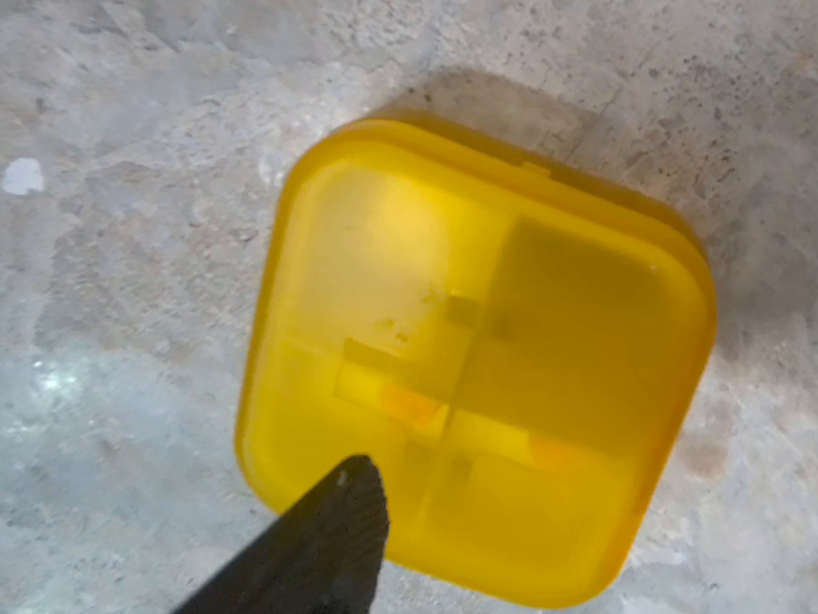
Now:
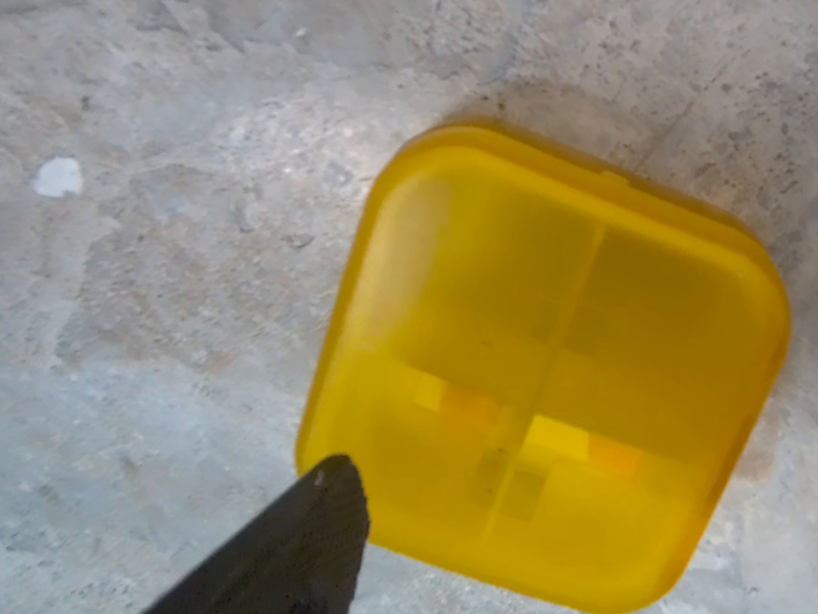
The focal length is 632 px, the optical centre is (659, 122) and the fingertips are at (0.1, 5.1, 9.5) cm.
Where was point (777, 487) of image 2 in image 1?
[732, 483]
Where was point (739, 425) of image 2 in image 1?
[668, 419]
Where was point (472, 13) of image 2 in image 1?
[393, 5]
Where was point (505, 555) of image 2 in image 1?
[445, 545]
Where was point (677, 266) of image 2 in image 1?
[594, 257]
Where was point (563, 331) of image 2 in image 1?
[482, 323]
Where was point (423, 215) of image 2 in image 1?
[337, 208]
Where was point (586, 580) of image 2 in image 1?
[529, 572]
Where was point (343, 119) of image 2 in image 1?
[277, 114]
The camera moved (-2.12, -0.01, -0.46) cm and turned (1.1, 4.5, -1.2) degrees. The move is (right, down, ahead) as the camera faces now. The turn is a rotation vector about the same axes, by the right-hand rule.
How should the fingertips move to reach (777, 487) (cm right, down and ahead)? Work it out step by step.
Same point in image 1: (732, 483)
Lens distortion: small
Without the rotation = (732, 483) rotated by (-1.1, -4.5, 1.2) degrees = (675, 498)
Disparity in x = 675 − 777 = -102 px
Pixels from centre = 675 − 659 = 16 px
Depth = (focal length × move right − pixels from centre × move ahead) ÷ disparity = (632 × (-2.12) − 16 × (-0.46)) ÷ (-102) = (-1339.84 − (-7.36)) ÷ (-102) = -1332.48 ÷ (-102) = 13.1 cm
Right of the camera ≈ 2.4 cm
Down from the camera ≈ 7.1 cm
From the fingertips = (right, down, depth) − fingertips = (2.4, 7.1, 13.1) − (0.1, 5.1, 9.5) = (2.3, 2.0, 3.6) cm
Between the fingers? no
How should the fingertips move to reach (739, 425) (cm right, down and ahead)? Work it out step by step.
Same point in image 1: (668, 419)
Lens distortion: small
Without the rotation = (668, 419) rotated by (-1.1, -4.5, 1.2) degrees = (612, 434)
Disparity in x = 612 − 739 = -127 px
Pixels from centre = 612 − 659 = -47 px
Depth = (focal length × move right − pixels from centre × move ahead) ÷ disparity = (632 × (-2.12) − (-47) × (-0.46)) ÷ (-127) = (-1339.84 − 21.62) ÷ (-127) = -1361.46 ÷ (-127) = 10.7 cm
Right of the camera ≈ 1.4 cm
Down from the camera ≈ 4.8 cm
From the fingertips = (right, down, depth) − fingertips = (1.4, 4.8, 10.7) − (0.1, 5.1, 9.5) = (1.3, -0.3, 1.2) cm
Between the fingers? maybe
